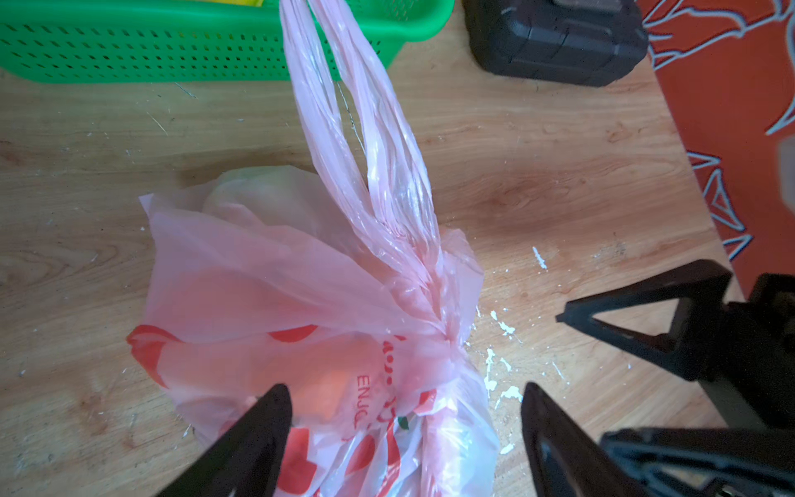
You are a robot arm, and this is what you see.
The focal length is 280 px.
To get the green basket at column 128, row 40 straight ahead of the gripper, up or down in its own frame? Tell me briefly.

Shift up.

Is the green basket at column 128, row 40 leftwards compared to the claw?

Yes

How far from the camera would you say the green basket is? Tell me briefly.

18.2 cm.

